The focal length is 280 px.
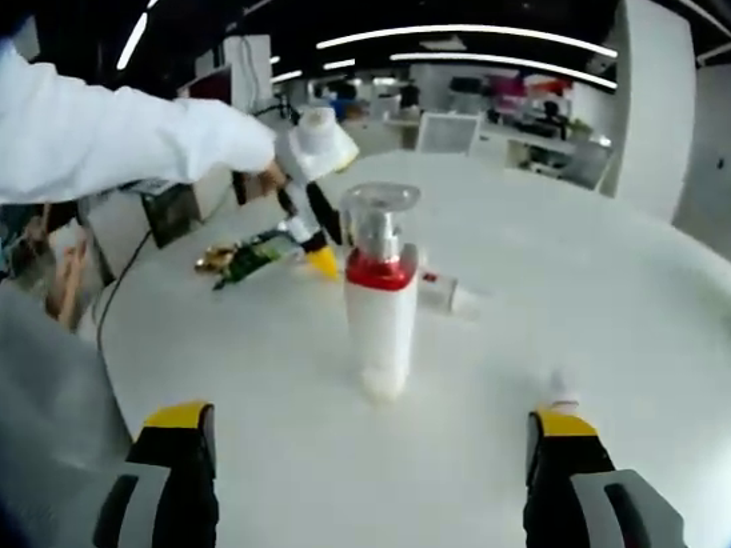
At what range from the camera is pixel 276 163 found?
288 millimetres

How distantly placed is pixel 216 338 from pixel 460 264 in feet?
1.072

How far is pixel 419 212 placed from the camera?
53.1cm

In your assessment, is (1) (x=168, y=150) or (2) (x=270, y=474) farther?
(1) (x=168, y=150)

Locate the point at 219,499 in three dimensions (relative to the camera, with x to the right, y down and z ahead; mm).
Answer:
(-111, 167, 139)

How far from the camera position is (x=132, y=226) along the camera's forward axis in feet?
4.289

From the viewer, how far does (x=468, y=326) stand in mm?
281

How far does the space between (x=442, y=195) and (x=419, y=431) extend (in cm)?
53.8

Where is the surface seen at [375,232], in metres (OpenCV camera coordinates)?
(0.005, -0.022, 0.147)

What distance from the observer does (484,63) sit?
309.8cm

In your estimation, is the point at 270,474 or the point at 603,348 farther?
the point at 603,348

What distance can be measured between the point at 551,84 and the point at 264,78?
439.6 centimetres

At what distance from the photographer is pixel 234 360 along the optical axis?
0.256m

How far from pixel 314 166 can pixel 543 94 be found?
4.721 metres

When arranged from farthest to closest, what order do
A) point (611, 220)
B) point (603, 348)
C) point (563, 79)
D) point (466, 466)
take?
point (563, 79) > point (611, 220) > point (603, 348) > point (466, 466)

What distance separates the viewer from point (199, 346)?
272 millimetres

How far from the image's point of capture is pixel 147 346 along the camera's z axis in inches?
10.62

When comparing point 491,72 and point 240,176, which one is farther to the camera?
point 491,72

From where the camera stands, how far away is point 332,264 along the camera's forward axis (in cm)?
35.3

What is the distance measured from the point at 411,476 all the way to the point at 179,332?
0.302m

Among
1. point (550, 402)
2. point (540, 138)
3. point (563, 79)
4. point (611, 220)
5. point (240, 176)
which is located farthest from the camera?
point (563, 79)

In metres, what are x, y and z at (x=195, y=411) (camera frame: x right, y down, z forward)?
(-0.064, 0.051, 0.083)

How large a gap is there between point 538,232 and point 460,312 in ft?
0.968
